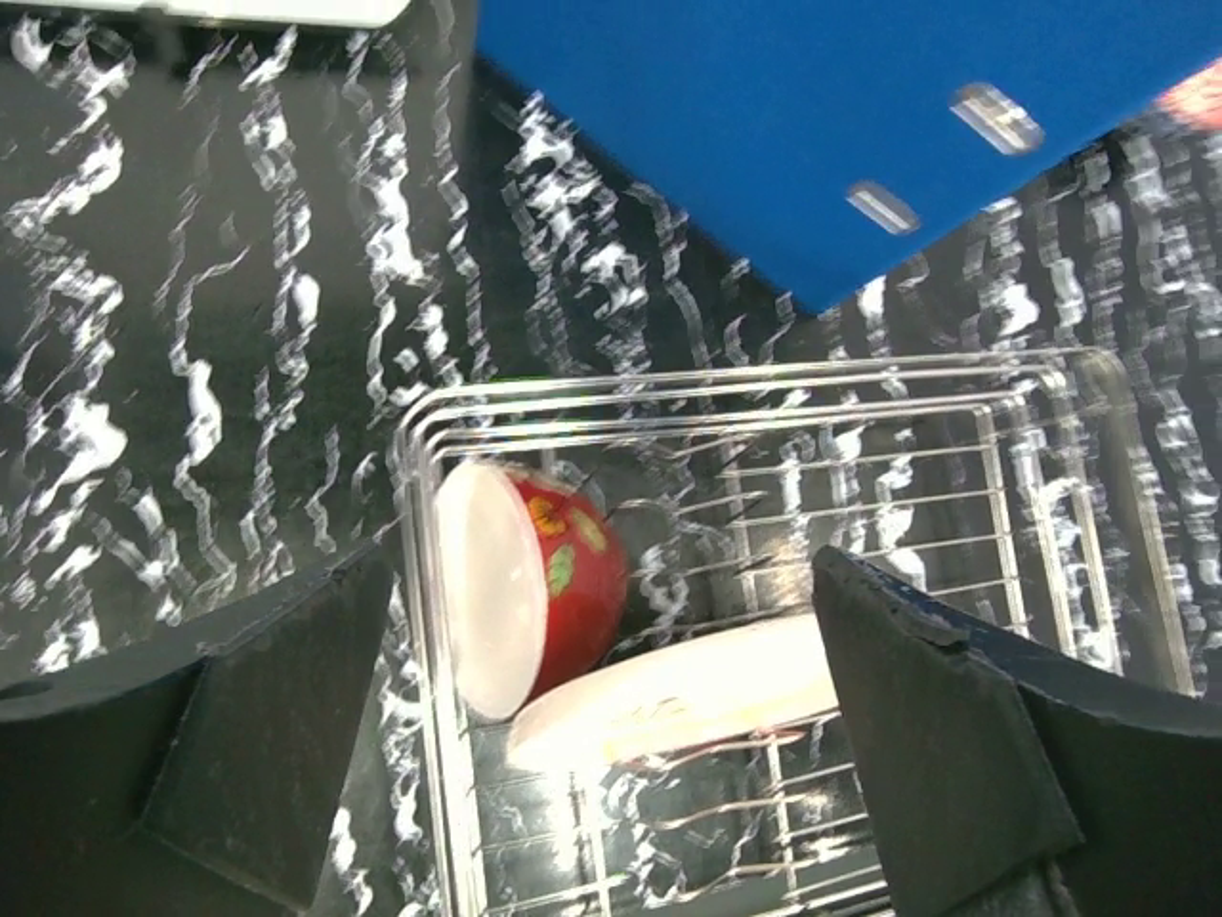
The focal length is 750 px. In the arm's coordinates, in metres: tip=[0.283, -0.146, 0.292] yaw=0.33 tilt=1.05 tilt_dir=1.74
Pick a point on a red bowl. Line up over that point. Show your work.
Red bowl: at (531, 558)
Where the gripper would land: (491, 575)
Offset right in the picture ≈ 0.010 m
Offset up in the picture ≈ 0.006 m
Picture right, in the arm's axes = (cos(yaw), sin(yaw)) = (cos(0.33), sin(0.33)) = (0.946, 0.324)
Picture up, in the arm's axes = (-sin(yaw), cos(yaw)) = (-0.324, 0.946)
Move = offset right * picture right + offset up * picture up = 0.010 * (0.946, 0.324) + 0.006 * (-0.324, 0.946) = (0.008, 0.009) m
Target = tip + move = (0.283, -0.146) + (0.008, 0.009) = (0.291, -0.137) m
Distance to move = sqrt(0.008^2 + 0.009^2) = 0.012 m
Lined up already (within 0.02 m)? 0.012 < 0.02, so yes
